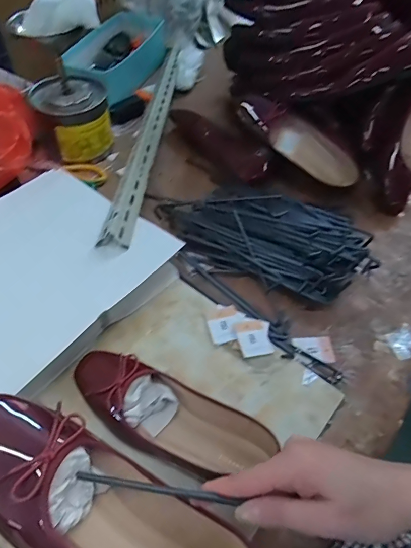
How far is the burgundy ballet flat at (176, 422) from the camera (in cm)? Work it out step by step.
Edge pixels: (79, 360), (269, 458)
Real size across the line of sight ≈ 24.4 cm
Size in the image = √((269 − 79)² + (458 − 360)²) = 214 px
Focal length ≈ 390 px
Depth = focal length × real size / size in the image = 390 × 24.4 / 214 = 44.5 cm
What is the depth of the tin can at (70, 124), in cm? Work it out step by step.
Edge pixels: (70, 74), (70, 163)
Real size across the line of sight ≈ 16.9 cm
Size in the image = 163 − 74 = 89 px
Depth = focal length × real size / size in the image = 390 × 16.9 / 89 = 74.1 cm
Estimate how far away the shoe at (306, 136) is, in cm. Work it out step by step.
Edge pixels: (247, 96), (359, 178)
Real size across the line of sight ≈ 25.4 cm
Size in the image = √((359 − 247)² + (178 − 96)²) = 139 px
Depth = focal length × real size / size in the image = 390 × 25.4 / 139 = 71.3 cm
